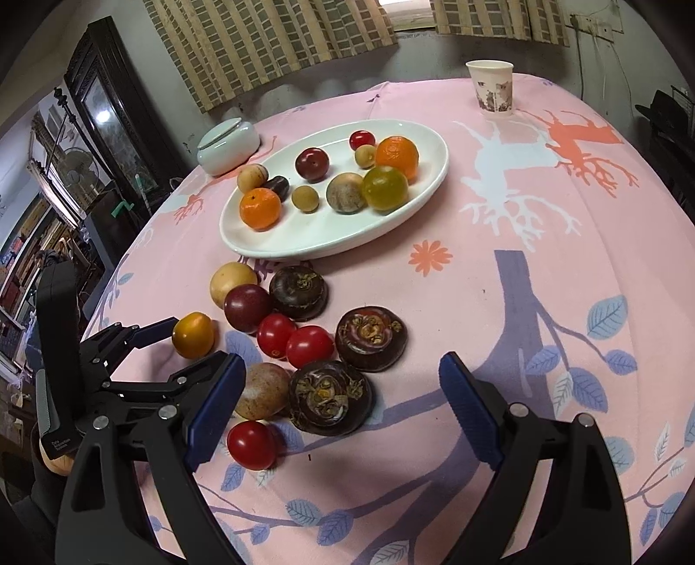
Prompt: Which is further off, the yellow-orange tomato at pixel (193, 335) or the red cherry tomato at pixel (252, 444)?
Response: the yellow-orange tomato

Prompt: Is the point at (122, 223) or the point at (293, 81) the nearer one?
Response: the point at (293, 81)

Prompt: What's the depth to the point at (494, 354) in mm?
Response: roughly 136 millimeters

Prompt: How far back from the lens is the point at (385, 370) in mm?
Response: roughly 156 millimeters

